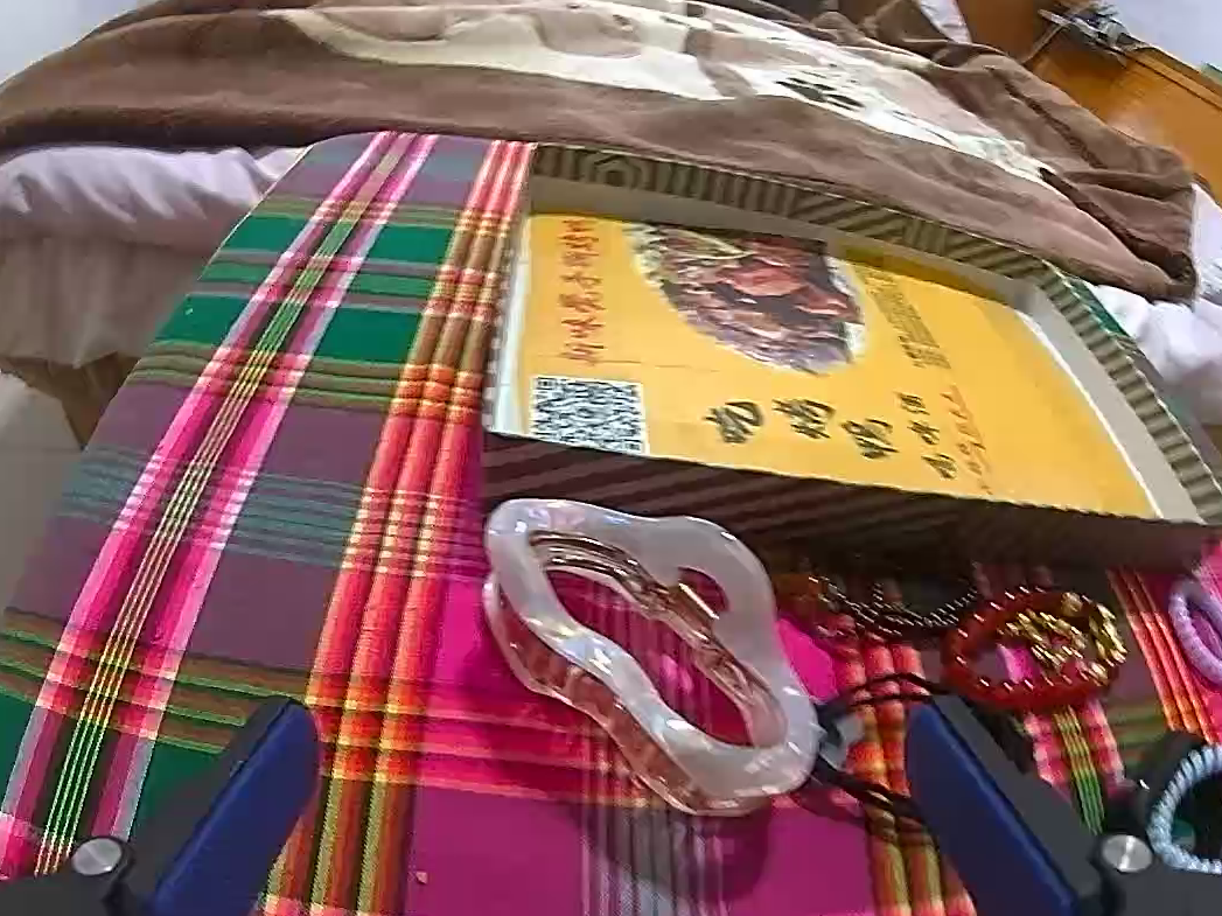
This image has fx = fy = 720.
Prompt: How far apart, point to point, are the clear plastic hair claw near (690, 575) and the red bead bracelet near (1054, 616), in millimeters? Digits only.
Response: 151

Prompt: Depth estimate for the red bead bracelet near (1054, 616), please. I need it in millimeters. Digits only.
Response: 222

